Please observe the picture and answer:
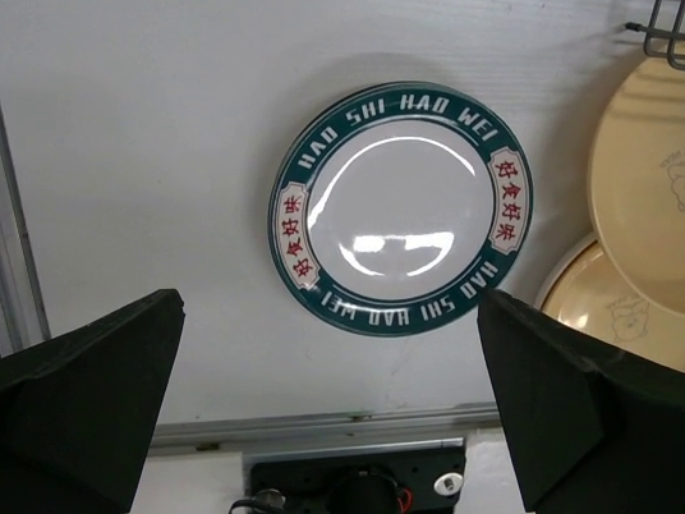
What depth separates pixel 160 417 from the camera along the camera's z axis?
40.8 cm

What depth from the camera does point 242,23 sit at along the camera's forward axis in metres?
0.296

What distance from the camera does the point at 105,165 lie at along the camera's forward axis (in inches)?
12.59

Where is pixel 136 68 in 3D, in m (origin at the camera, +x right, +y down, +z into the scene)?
(-0.125, -0.114, 0.299)

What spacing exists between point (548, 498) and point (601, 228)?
310 mm

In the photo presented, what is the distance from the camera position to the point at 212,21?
0.963 ft

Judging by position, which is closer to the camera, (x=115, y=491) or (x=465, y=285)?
(x=115, y=491)

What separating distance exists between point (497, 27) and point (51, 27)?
0.889ft

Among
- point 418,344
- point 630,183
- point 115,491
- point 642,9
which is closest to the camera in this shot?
point 115,491

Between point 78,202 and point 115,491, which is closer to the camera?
point 115,491

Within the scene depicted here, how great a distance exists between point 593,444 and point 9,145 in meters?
0.350

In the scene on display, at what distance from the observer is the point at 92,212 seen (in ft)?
1.087

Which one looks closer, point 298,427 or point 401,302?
point 401,302

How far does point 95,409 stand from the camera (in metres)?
0.102

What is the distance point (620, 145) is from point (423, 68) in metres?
0.152

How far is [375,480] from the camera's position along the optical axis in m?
0.446

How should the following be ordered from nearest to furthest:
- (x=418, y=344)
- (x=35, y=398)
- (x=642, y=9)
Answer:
(x=35, y=398) < (x=642, y=9) < (x=418, y=344)

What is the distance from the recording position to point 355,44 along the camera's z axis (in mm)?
310

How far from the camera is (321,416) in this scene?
1.411 feet

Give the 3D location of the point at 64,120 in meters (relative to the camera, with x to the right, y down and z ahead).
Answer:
(-0.172, -0.084, 0.305)

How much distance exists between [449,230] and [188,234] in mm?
184

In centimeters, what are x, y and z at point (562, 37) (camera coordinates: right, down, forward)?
(14.7, -14.6, 32.6)

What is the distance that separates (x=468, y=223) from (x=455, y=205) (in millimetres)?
17
